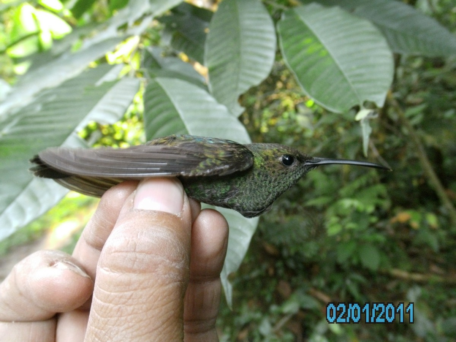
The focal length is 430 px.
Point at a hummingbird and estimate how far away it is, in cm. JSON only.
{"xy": [191, 165], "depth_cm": 14.7}
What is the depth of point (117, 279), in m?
0.133
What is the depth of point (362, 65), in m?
0.176
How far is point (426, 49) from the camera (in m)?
0.207
